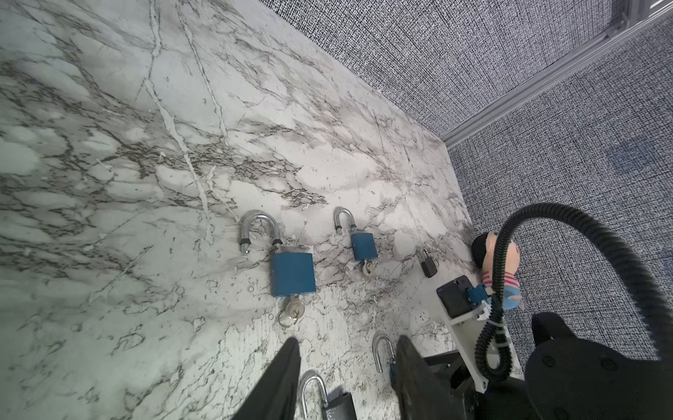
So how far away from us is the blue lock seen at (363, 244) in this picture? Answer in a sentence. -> In camera coordinates, the blue lock seen at (363, 244) has a depth of 324 millimeters.
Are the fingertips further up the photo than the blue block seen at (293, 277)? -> No.
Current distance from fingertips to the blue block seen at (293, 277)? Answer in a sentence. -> The blue block seen at (293, 277) sits 149 millimeters from the gripper's fingertips.
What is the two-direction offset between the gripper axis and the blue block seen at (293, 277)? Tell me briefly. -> Move 51 millimeters left and 69 millimeters down.
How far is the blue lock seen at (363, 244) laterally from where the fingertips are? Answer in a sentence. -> The lateral move that lines the hand up with the blue lock seen at (363, 244) is 26 millimeters right.
